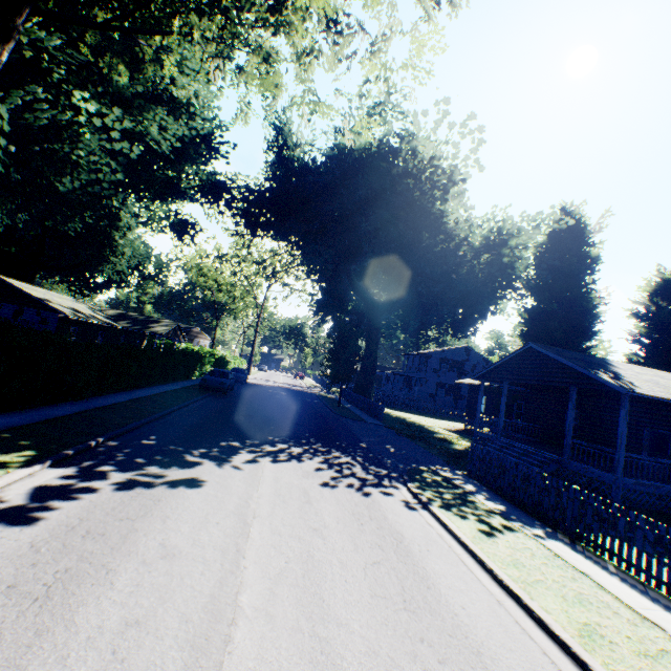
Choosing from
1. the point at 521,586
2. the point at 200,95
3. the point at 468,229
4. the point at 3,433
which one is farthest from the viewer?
the point at 468,229

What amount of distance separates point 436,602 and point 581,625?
2.11 m

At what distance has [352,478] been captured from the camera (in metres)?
10.2

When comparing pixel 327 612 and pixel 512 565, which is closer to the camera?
pixel 327 612

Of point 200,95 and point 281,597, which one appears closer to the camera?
point 281,597

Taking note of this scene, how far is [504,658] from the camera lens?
162 inches

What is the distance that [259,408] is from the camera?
68.2ft

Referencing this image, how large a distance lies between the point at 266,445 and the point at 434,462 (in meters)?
7.30

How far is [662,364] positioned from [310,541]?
34.4m

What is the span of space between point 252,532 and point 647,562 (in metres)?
7.94

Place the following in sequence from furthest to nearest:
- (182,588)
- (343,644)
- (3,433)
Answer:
(3,433) > (182,588) > (343,644)

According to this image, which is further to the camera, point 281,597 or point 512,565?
point 512,565

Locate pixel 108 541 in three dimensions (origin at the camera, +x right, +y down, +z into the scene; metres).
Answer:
(-3.33, 3.02, 4.93)

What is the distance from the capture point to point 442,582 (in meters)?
5.54

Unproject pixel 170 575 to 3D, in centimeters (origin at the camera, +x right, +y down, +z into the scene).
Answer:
(-220, 319, 446)

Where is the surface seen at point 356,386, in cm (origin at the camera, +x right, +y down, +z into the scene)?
(247, 584, 3853)

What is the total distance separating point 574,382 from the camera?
52.7 ft

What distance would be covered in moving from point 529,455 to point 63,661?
18.9m

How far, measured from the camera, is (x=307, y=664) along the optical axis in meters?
3.52

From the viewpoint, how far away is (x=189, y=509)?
20.9 ft

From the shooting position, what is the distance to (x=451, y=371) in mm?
47781

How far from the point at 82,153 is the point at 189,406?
1277cm

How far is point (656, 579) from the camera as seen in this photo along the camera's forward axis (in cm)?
661
